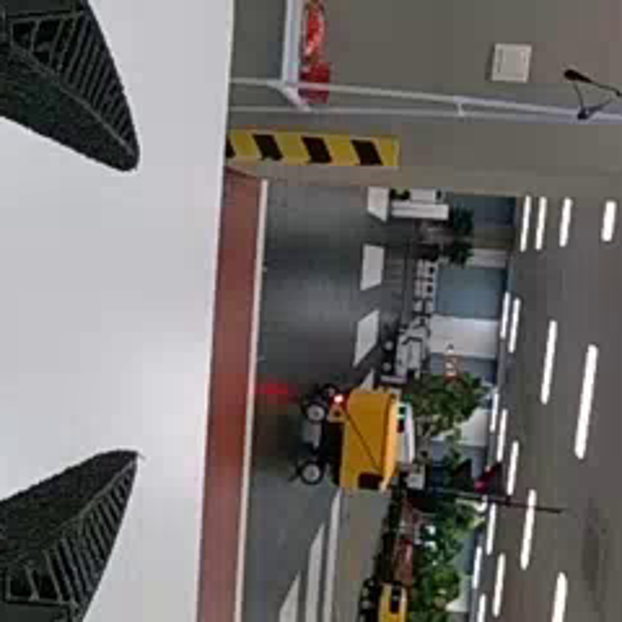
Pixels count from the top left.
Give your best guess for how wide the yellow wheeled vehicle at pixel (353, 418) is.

66 cm

